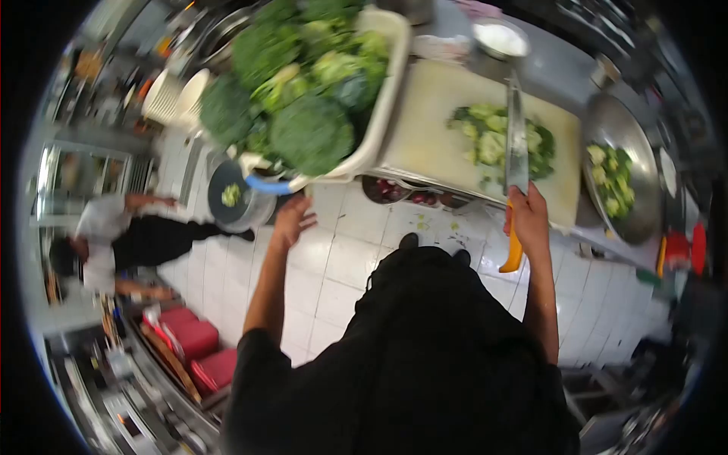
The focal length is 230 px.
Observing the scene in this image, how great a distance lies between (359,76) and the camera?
298 mm

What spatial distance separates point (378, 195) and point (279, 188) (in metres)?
0.69

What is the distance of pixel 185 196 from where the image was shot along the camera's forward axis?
1.76 m

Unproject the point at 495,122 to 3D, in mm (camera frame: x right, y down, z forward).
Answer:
(258, -226, 395)

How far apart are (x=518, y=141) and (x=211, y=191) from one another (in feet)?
4.14

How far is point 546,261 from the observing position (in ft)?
0.94

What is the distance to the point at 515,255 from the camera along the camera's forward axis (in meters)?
0.35

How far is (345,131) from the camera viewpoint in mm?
306

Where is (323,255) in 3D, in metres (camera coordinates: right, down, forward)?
(-0.297, 0.152, 1.445)

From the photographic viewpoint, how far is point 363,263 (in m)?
1.40

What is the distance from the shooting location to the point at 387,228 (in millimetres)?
1370

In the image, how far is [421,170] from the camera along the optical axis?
0.49 m

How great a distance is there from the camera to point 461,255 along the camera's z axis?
122.3 centimetres

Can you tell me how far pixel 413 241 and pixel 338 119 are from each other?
110.0 centimetres

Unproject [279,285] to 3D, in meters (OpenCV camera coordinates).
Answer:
(-0.183, 0.108, 0.430)
